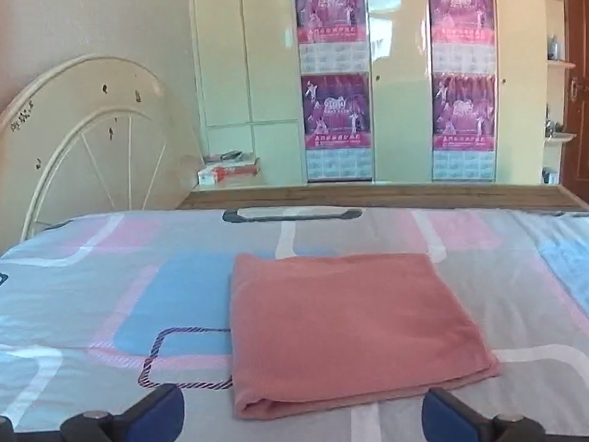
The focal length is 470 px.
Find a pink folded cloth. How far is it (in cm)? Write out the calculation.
Location: (347, 331)
Edges: (231, 336), (483, 336)
Span in the image = 483 − 231 = 252 px
Physical span ≈ 24.5 cm
Depth = focal length × physical span / span in the image = 470 × 24.5 / 252 = 45.7 cm
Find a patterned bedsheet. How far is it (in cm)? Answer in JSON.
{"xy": [2, 334], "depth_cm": 48.6}
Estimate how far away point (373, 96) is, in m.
2.449
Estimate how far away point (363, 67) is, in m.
2.377
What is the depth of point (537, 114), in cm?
241.1
